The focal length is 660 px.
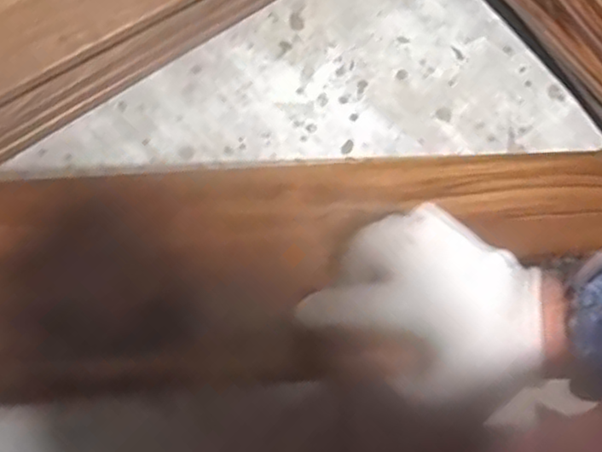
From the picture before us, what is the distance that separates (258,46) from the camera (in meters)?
0.69

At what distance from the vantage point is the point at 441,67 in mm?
690

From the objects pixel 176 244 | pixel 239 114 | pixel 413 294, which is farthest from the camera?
pixel 239 114

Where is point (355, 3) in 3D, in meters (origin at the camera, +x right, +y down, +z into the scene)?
(0.059, -0.242, 0.712)

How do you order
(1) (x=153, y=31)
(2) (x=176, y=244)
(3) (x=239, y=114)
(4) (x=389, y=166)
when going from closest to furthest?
(2) (x=176, y=244) → (4) (x=389, y=166) → (1) (x=153, y=31) → (3) (x=239, y=114)

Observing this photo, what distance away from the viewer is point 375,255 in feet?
1.33

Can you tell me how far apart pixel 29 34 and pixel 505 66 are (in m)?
0.47

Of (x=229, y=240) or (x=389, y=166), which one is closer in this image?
(x=229, y=240)

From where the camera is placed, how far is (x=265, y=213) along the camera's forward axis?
1.544 feet

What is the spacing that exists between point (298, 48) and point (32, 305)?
0.41m

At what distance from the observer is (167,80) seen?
2.216 feet

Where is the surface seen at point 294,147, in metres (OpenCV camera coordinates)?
(-0.007, -0.079, 0.658)

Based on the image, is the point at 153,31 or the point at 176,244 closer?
the point at 176,244

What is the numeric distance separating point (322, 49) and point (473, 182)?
261mm

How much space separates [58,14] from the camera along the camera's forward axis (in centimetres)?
56.7

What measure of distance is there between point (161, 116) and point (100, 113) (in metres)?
0.06

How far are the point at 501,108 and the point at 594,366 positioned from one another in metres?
0.37

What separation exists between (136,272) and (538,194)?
0.31m

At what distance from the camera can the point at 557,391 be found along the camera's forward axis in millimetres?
363

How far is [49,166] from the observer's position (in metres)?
0.63

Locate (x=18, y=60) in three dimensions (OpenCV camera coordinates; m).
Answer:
(-0.243, -0.143, 0.554)

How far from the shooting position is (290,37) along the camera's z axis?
27.55 inches
